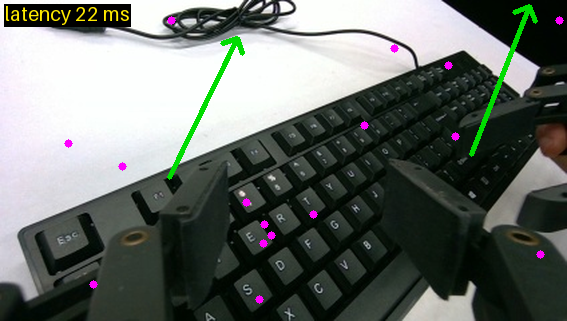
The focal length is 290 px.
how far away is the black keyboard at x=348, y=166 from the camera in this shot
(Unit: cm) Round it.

The camera sees the black keyboard at x=348, y=166 at a depth of 18 cm.

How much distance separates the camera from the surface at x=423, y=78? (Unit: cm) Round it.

In camera coordinates, the surface at x=423, y=78 has a depth of 27 cm.

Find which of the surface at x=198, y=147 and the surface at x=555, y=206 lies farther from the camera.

Out of the surface at x=198, y=147 and the surface at x=555, y=206, the one further from the camera is the surface at x=198, y=147.

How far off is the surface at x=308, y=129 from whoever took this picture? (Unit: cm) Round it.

The z-distance from the camera to the surface at x=308, y=129 is 19 cm.

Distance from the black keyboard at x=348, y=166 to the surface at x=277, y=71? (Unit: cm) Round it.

The distance of the surface at x=277, y=71 from the black keyboard at x=348, y=166 is about 12 cm.

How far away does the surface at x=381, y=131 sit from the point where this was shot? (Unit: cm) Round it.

As far as I can tell, the surface at x=381, y=131 is 21 cm from the camera.

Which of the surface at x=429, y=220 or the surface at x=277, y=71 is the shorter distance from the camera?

Looking at the surface at x=429, y=220 and the surface at x=277, y=71, the camera sits closer to the surface at x=429, y=220.

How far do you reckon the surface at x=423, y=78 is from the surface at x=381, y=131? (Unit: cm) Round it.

The surface at x=381, y=131 lies at a distance from the surface at x=423, y=78 of about 10 cm.

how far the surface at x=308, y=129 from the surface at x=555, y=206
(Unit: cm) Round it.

The surface at x=308, y=129 and the surface at x=555, y=206 sit about 13 cm from each other.

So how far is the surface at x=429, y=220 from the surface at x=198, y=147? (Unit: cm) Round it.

Measured point to point, the surface at x=429, y=220 and the surface at x=198, y=147 are 15 cm apart.

